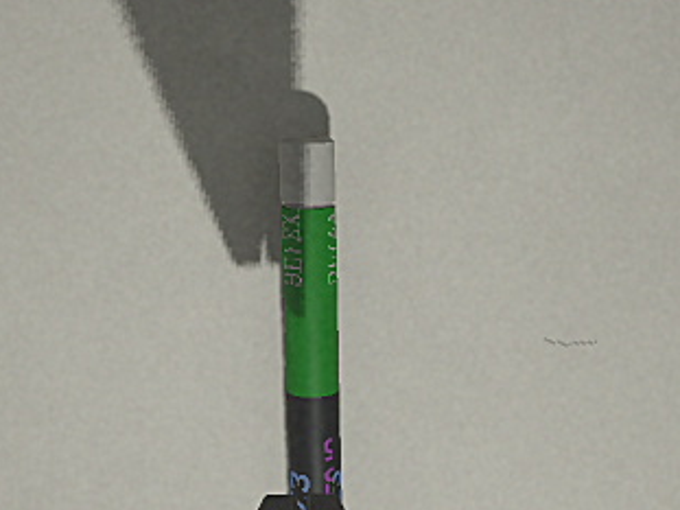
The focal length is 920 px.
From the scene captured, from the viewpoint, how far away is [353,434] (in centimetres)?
18.3

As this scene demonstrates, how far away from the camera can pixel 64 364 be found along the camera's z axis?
0.580 ft

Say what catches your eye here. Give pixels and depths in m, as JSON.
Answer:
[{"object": "pen", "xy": [309, 338], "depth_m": 0.169}]

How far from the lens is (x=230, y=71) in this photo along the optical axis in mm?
170

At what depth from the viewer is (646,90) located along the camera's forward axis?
0.580ft

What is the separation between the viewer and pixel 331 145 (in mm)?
166
